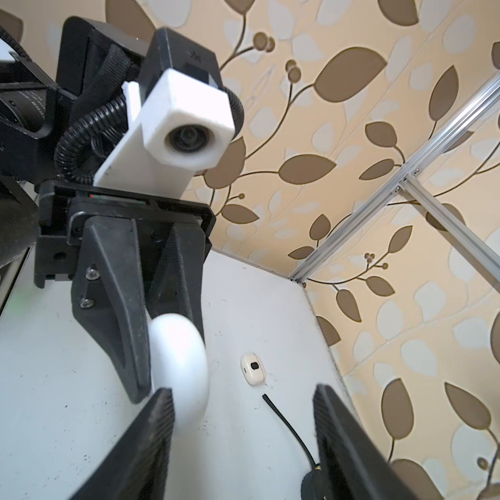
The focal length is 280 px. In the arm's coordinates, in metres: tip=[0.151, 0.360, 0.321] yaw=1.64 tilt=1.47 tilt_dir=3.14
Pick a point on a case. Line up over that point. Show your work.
Case: at (181, 368)
Spot straight below the gripper: below the picture
Offset right in the picture ≈ -0.012 m
Offset up in the picture ≈ 0.022 m
Picture right, in the arm's axes = (cos(yaw), sin(yaw)) = (cos(1.64), sin(1.64)) = (-0.069, 0.998)
Picture up, in the arm's axes = (-sin(yaw), cos(yaw)) = (-0.998, -0.069)
Move = offset right * picture right + offset up * picture up = -0.012 * (-0.069, 0.998) + 0.022 * (-0.998, -0.069) = (-0.021, -0.013) m
Goal = tip + move = (0.151, 0.360) + (-0.021, -0.013) = (0.130, 0.347) m
Length of the move = sqrt((-0.021)^2 + (-0.013)^2) = 0.025 m
Lined up to begin with (within 0.02 m)? 0.025 >= 0.02, so no
